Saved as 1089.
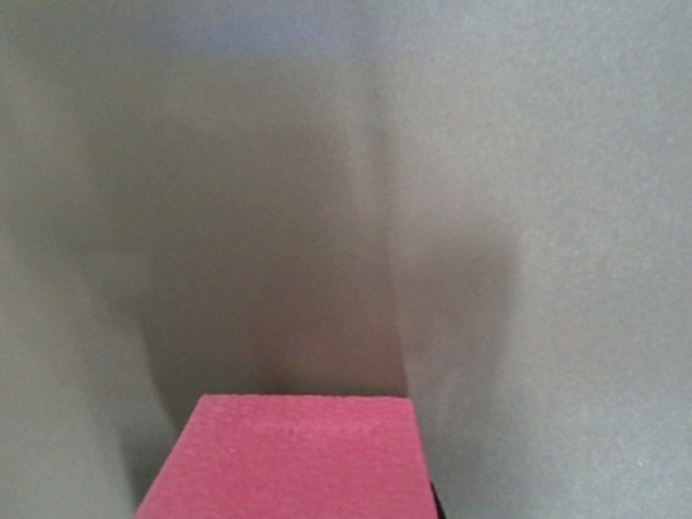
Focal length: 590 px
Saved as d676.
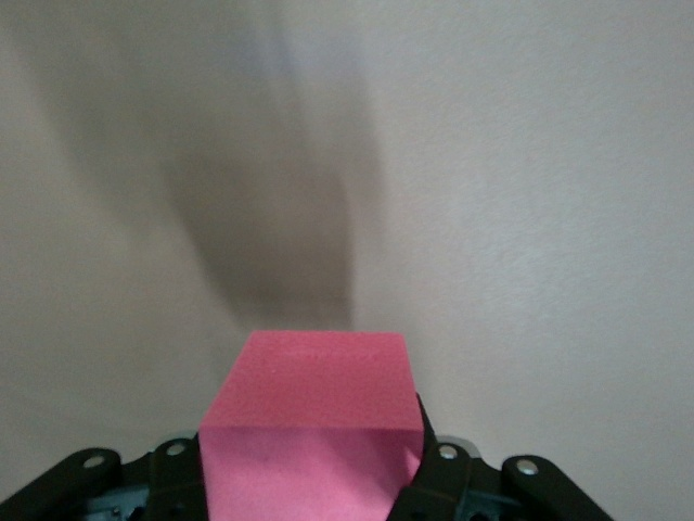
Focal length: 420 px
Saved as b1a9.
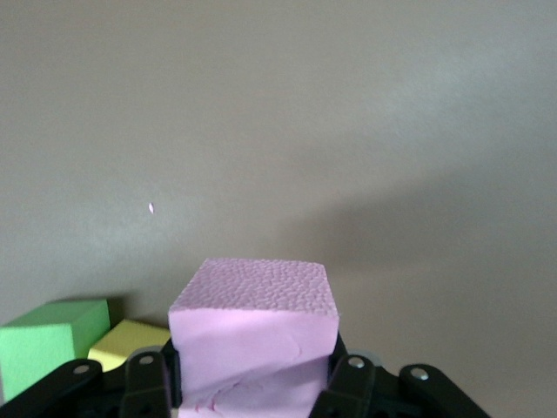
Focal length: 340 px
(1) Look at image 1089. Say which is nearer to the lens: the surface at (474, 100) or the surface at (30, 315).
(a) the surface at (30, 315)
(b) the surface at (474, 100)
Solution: b
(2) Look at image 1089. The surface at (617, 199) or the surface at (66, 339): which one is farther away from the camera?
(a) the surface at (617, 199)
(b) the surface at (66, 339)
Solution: b
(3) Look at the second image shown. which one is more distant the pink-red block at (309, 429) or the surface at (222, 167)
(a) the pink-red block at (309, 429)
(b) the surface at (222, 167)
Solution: b
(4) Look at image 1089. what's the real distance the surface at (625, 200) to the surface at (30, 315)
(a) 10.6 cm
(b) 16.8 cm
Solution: b
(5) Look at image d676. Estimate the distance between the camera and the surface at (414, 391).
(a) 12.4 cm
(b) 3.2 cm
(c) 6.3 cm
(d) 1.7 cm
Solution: a
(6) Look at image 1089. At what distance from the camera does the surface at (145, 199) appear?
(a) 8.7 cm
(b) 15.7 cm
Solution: b
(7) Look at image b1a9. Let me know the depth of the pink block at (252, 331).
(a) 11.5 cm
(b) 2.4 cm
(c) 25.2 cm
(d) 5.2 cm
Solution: a
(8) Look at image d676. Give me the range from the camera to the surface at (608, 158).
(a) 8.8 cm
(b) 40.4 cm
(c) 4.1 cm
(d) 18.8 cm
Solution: d
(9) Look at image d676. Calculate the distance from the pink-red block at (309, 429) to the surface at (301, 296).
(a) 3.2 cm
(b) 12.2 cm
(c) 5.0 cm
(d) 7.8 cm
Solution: b
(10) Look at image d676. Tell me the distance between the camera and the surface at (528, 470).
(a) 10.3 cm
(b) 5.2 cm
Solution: a
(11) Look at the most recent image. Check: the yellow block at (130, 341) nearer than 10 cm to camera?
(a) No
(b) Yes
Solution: a
